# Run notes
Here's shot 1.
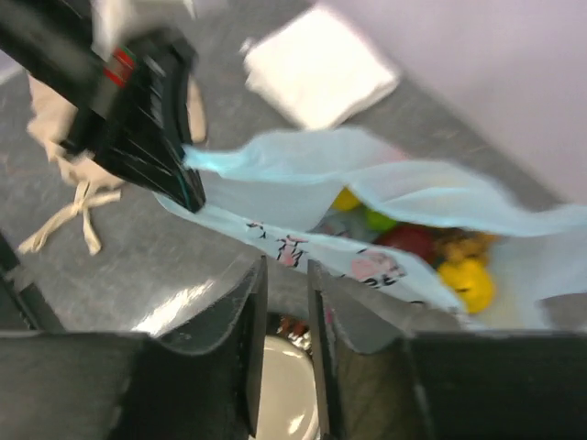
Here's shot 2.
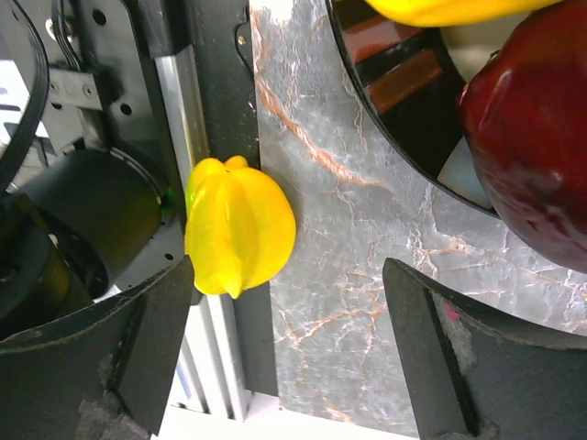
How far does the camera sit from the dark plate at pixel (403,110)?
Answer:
Around 0.134 m.
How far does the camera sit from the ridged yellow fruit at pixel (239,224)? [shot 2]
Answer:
I'd say 0.176 m.
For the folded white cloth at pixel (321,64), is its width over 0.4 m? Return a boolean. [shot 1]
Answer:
False
